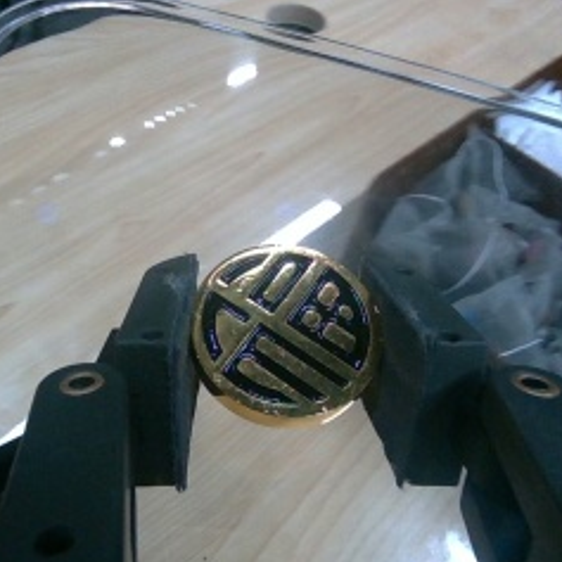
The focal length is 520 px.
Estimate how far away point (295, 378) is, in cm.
8.7
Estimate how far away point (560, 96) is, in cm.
32.6
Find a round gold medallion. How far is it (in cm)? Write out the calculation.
Position in the image: (283, 318)
Edges: (285, 247), (285, 425)
Size in the image = 425 - 247 = 178 px
Actual size ≈ 3.3 cm
Depth = focal length × actual size / size in the image = 520 × 3.3 / 178 = 9.6 cm
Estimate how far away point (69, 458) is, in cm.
5.8
